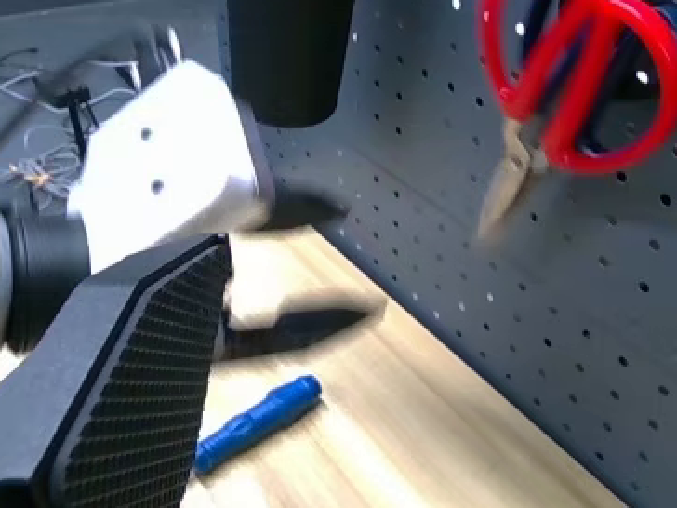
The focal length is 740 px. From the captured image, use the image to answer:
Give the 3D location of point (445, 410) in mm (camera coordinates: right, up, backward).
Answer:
(66, -95, -455)

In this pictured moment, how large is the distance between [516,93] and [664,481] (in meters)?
0.217

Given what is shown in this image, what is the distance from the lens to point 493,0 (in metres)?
0.264

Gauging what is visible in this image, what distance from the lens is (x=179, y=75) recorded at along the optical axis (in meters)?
0.227

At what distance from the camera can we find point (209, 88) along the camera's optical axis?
0.222 m

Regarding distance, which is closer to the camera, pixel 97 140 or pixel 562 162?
pixel 97 140

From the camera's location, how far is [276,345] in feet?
0.929

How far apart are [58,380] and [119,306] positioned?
0.036 ft

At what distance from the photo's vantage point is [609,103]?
27.9cm

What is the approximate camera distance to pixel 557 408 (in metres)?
0.421

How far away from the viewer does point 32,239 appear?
0.793ft

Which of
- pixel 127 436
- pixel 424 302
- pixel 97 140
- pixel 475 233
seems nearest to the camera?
pixel 127 436

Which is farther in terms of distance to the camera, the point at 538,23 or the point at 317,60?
the point at 317,60

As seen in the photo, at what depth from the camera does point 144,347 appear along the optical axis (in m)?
0.079

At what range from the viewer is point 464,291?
0.461m

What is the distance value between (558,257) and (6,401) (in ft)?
1.094

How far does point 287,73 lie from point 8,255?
0.184m

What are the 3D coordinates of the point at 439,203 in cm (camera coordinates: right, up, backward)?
(6.3, 3.1, -44.7)

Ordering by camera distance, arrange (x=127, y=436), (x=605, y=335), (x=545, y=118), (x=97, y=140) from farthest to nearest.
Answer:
(x=605, y=335) → (x=545, y=118) → (x=97, y=140) → (x=127, y=436)

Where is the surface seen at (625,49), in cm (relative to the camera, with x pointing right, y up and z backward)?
(10.2, 7.3, -24.8)

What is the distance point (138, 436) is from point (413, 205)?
16.01 inches

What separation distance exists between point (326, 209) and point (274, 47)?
100mm

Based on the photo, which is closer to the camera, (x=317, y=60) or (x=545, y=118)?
(x=545, y=118)
